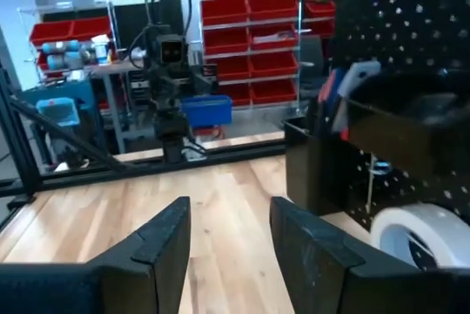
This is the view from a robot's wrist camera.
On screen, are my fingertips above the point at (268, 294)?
yes
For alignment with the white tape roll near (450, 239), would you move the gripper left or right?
right
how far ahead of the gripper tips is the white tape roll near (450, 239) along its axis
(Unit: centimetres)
12
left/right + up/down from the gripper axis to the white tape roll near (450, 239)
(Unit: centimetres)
21 right; 10 down
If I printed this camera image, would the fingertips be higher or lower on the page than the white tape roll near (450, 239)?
higher
